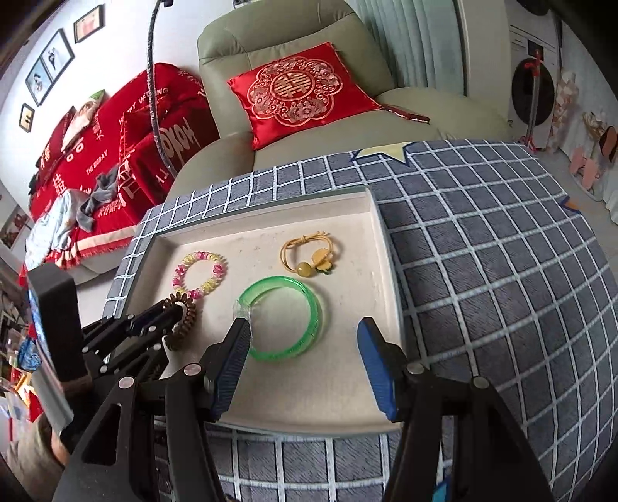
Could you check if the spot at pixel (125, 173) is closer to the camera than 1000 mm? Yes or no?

yes

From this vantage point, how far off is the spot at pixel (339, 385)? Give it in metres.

0.157 m

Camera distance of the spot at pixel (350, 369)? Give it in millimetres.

162 mm

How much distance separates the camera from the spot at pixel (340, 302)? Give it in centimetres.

19.5 cm

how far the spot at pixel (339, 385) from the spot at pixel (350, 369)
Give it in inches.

0.6 in

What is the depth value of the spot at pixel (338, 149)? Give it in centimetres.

50.6 cm

